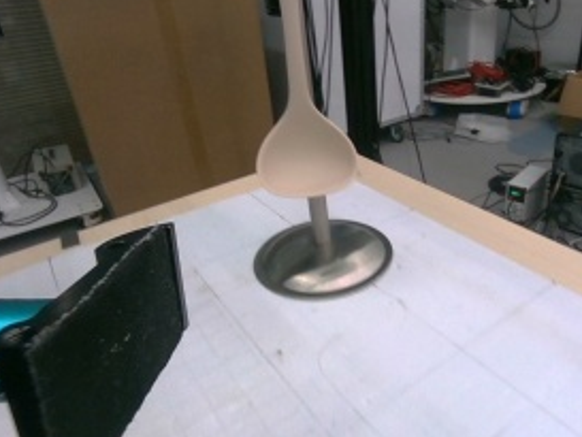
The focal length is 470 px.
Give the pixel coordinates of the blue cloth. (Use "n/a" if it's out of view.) n/a
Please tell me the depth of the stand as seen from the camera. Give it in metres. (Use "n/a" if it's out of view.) 0.49 m
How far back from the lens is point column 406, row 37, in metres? 2.40 m
